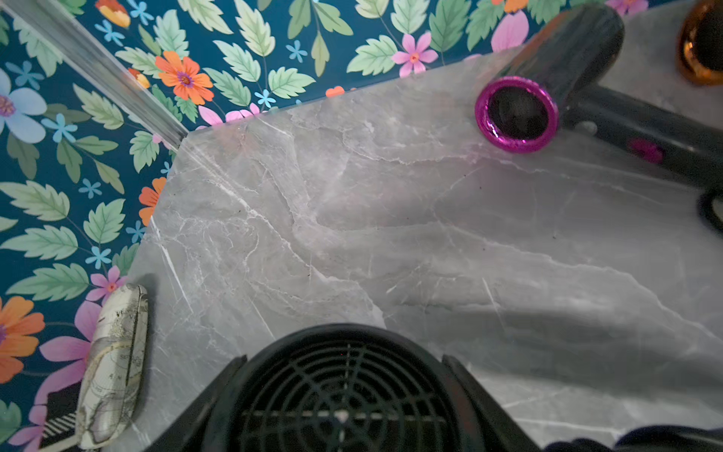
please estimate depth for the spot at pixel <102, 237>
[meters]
0.407
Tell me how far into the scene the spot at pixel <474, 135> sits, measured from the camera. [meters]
0.292
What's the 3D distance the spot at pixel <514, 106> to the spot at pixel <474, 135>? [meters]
0.050
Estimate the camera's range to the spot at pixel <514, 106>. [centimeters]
24.7
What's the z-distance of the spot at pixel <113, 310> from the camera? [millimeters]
296
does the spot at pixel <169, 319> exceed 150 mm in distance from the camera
Yes
